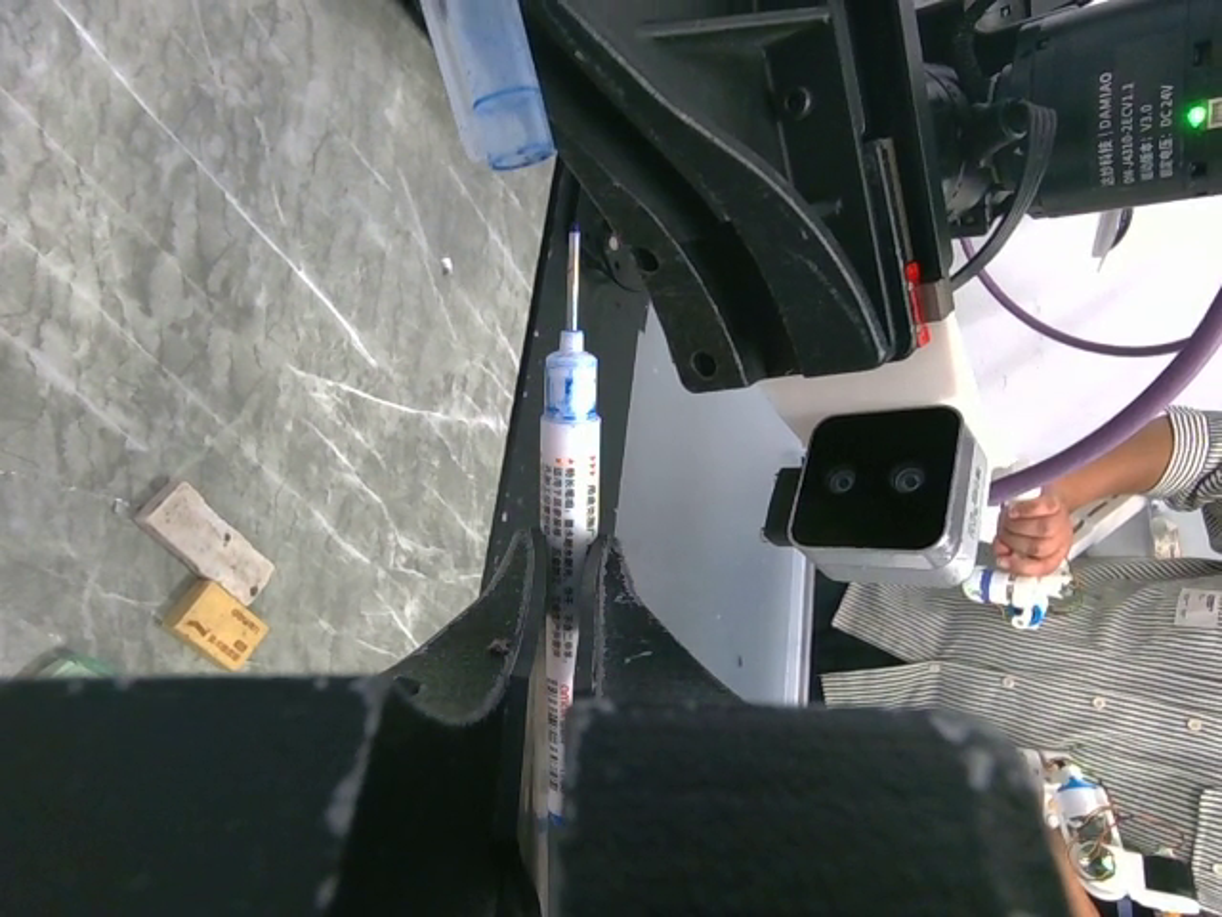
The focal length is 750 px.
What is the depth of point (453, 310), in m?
0.42
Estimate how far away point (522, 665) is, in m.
0.08
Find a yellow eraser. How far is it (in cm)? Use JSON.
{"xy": [210, 619], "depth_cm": 28.7}
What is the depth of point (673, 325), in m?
0.19
